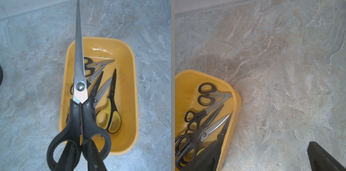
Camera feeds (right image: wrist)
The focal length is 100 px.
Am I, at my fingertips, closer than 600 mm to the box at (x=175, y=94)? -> yes
